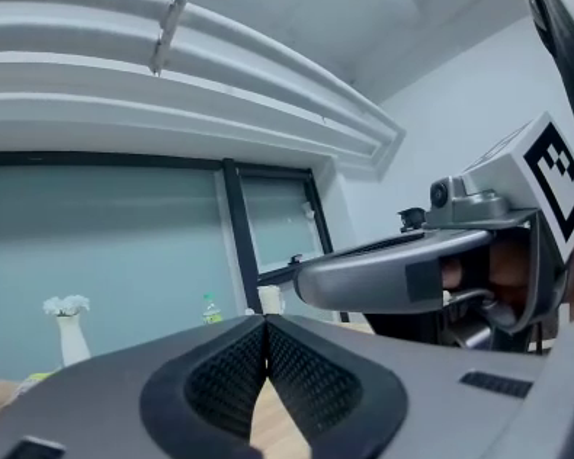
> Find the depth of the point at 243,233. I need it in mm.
1371 mm
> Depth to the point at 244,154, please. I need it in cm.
145.9 cm
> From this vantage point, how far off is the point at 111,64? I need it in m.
0.602 m
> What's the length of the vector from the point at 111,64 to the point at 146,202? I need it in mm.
728 mm
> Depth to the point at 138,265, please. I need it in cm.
98.9 cm
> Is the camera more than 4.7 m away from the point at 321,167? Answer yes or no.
no
